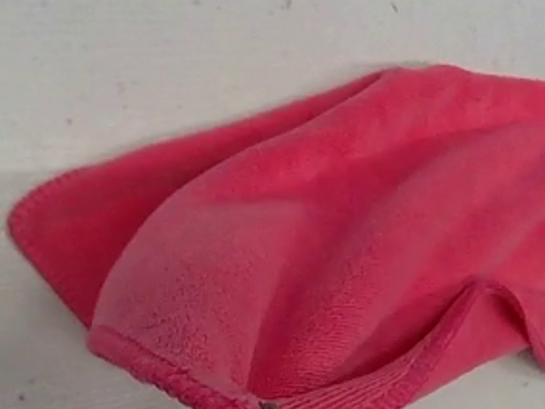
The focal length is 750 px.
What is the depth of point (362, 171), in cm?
33.1
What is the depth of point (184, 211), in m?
0.268
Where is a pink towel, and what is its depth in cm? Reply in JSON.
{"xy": [320, 257], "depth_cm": 30.9}
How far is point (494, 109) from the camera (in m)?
0.369
